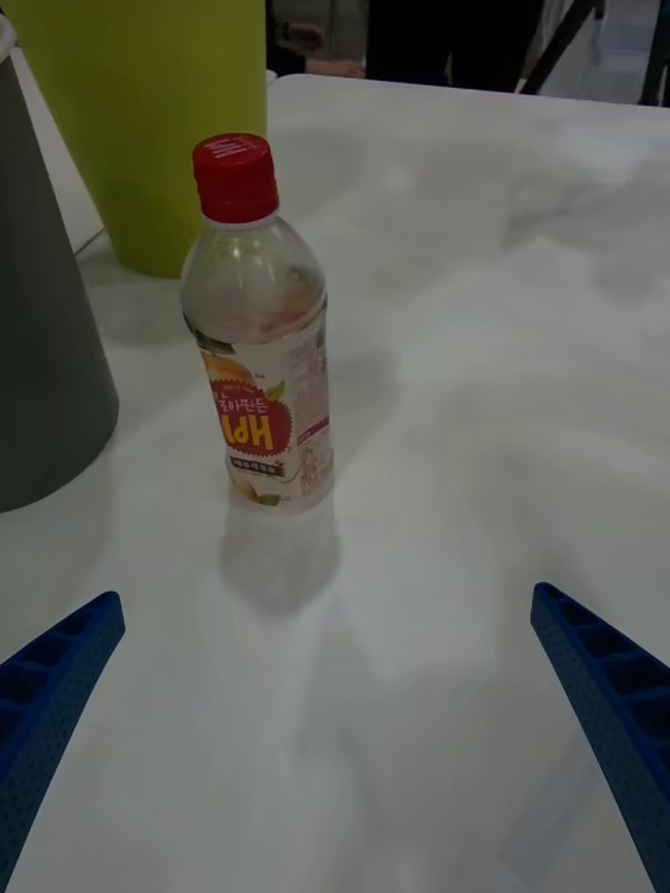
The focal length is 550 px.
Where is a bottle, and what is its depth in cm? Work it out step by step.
Pixel: (257, 309)
Edges: (188, 325), (325, 320)
Span in the image = √((325 - 188)² + (325 - 320)²) = 137 px
Physical span ≈ 6.2 cm
Depth = focal length × physical span / span in the image = 550 × 6.2 / 137 = 24.9 cm
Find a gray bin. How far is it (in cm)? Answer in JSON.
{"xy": [59, 398], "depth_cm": 32.6}
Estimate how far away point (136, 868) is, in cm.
23.6
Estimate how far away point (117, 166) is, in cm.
43.4
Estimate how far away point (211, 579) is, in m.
0.321
